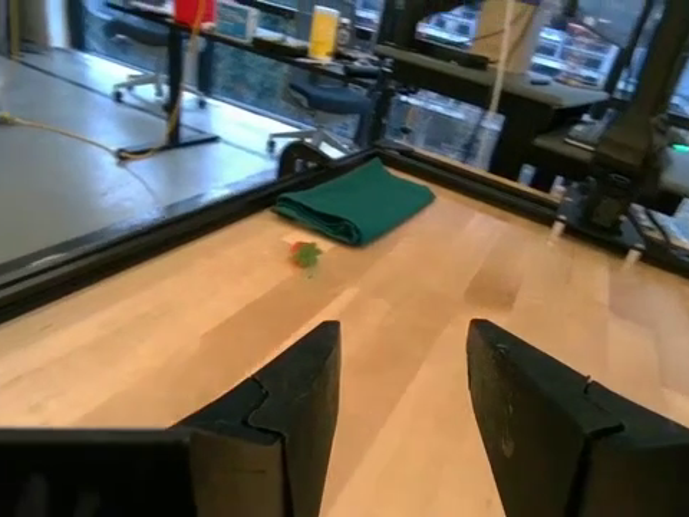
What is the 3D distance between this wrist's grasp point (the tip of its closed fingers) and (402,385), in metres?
0.233

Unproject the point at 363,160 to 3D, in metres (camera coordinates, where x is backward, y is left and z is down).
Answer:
(-0.727, -0.031, -0.153)

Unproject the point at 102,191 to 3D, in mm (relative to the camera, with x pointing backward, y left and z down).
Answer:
(-2303, 1174, -324)

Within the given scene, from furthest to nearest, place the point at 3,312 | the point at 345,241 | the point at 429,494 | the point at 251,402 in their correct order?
1. the point at 345,241
2. the point at 3,312
3. the point at 429,494
4. the point at 251,402

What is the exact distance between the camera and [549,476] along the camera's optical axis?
65 millimetres

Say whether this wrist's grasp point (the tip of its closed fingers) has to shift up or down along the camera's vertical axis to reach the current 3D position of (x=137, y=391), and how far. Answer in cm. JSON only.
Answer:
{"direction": "down", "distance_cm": 5.9}

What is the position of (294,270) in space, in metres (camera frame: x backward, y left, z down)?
(-0.435, 0.046, 0.011)

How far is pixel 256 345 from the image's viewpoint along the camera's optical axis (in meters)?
0.337

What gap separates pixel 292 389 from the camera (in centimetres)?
7.2

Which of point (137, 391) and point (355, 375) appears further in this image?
point (355, 375)

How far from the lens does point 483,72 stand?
106.2cm

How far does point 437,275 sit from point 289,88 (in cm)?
306.6

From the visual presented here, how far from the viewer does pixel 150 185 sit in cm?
248.4

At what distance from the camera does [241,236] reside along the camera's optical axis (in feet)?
1.539

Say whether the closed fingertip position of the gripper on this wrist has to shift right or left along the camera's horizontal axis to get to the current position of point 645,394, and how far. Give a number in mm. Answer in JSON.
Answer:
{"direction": "right", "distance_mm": 238}

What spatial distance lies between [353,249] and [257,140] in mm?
3105

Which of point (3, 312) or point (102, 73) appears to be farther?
point (102, 73)

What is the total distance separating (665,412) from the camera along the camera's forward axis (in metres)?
0.360

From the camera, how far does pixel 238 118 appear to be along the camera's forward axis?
148.03 inches

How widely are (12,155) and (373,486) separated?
2.849 m

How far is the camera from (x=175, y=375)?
0.298m

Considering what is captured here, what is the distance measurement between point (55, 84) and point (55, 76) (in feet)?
0.643

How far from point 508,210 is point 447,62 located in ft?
1.791

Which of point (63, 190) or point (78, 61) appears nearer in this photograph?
point (63, 190)

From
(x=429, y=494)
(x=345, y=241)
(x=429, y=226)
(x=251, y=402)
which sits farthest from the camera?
(x=429, y=226)

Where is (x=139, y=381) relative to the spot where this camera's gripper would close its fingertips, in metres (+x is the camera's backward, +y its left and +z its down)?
(-0.179, 0.140, 0.055)

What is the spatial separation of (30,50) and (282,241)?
15.918 ft
